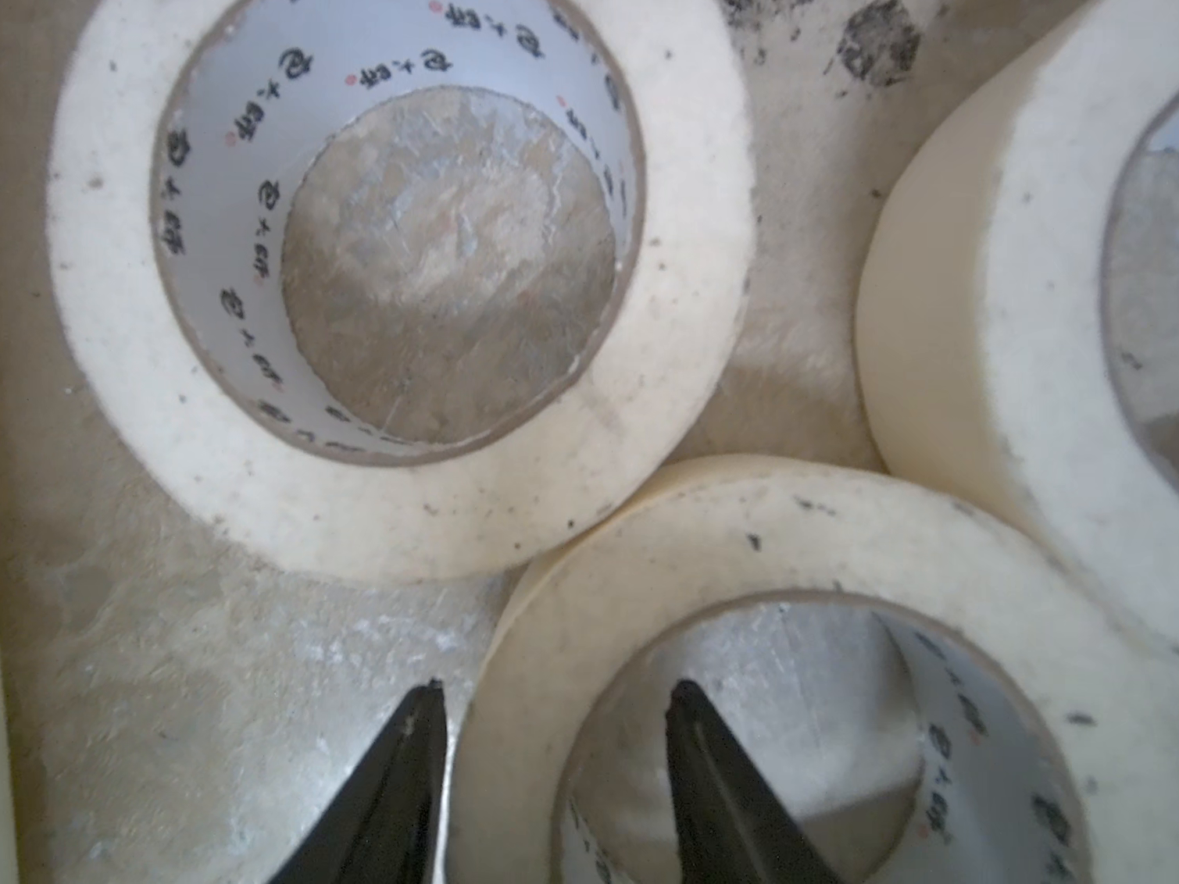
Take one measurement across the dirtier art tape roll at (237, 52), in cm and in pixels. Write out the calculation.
Real size ~ 11.2 cm
Edges: (52, 265), (748, 265)
Size in pixels = 748 - 52 = 696 px
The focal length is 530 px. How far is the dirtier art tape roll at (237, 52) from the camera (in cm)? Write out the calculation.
Distance = focal length * real size / size in pixels = 530 * 11.2 / 696 = 8.5 cm
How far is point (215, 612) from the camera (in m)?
0.121
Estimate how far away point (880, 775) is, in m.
0.114
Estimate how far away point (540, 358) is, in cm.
11.9
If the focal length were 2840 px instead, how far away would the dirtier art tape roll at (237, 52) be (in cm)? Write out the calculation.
Distance = focal length * real size / size in pixels = 2840 * 11.2 / 696 = 45.7 cm
